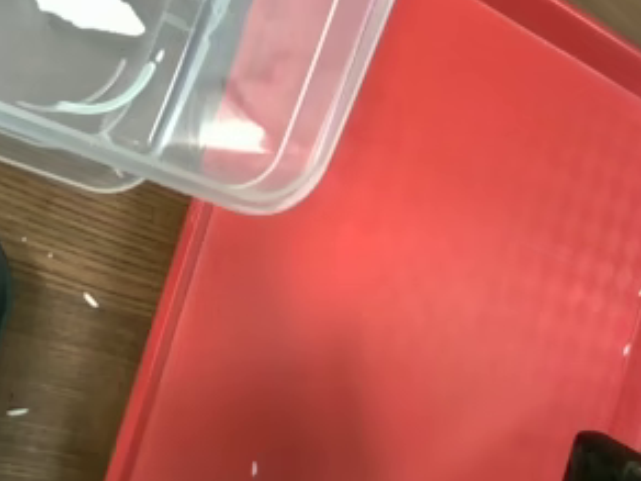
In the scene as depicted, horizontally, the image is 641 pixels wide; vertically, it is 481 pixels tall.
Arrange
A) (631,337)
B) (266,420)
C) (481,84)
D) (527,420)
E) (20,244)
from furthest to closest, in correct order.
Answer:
(631,337) > (527,420) > (481,84) > (266,420) > (20,244)

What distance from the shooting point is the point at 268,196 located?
0.566ft

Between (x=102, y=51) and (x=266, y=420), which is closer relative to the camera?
(x=102, y=51)

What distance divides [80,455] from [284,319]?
0.317 feet

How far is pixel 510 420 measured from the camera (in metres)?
0.380

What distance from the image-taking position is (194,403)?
0.281m

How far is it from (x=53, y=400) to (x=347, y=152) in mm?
154

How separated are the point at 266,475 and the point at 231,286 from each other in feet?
0.278

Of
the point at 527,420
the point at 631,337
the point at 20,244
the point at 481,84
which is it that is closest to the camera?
the point at 20,244

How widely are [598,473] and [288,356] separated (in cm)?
21.5

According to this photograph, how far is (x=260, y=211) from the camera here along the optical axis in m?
0.172

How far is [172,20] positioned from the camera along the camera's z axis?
0.251 meters

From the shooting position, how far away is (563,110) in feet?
1.217

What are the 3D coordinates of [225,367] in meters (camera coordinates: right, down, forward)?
(-0.039, 0.051, 0.286)

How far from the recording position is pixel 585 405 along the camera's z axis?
1.344ft

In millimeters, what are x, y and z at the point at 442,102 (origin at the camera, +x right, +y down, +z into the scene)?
(53, -62, 329)

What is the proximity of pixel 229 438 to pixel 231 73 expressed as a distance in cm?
14.6

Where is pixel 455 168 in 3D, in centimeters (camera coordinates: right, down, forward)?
(6.0, -3.4, 33.8)

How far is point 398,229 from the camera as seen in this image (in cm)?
32.5

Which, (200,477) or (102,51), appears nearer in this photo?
(102,51)

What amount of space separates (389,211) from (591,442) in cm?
22.8

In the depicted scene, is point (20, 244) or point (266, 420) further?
point (266, 420)

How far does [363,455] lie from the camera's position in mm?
331
